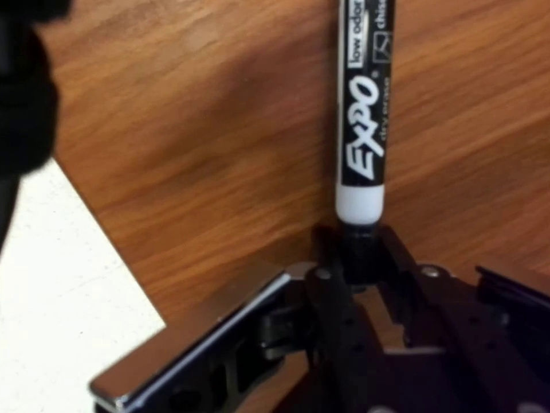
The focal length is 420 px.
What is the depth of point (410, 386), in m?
0.083
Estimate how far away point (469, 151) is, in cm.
16.2
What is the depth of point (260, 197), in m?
0.164
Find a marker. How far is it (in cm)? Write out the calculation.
Pixel: (360, 89)
Endpoints: (338, 117), (388, 118)
Apparent size = √((388 - 338)² + (118 - 117)²) = 50 px
Real size ≈ 1.6 cm
Depth = focal length × real size / apparent size = 420 × 1.6 / 50 = 13.4 cm
